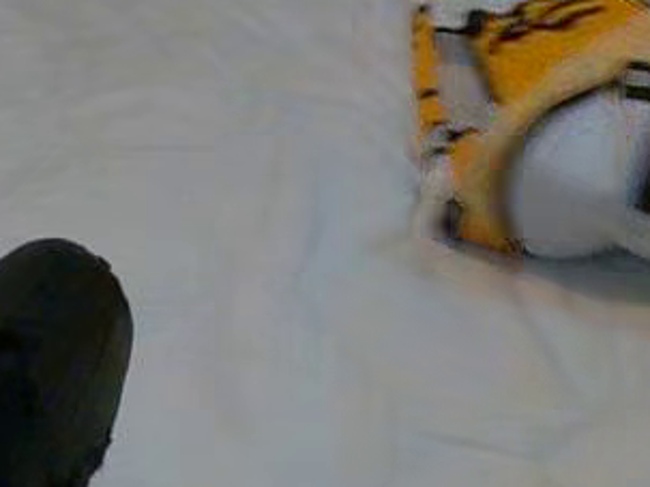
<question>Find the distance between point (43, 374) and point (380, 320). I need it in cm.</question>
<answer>~26.1 cm</answer>
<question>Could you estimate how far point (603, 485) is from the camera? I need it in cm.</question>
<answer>~27.0 cm</answer>
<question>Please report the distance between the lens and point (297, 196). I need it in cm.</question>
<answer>~40.7 cm</answer>
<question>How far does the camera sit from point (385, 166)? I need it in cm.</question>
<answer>~41.7 cm</answer>
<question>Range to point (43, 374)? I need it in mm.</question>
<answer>~79 mm</answer>
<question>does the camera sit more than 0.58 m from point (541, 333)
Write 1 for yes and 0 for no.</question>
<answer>0</answer>
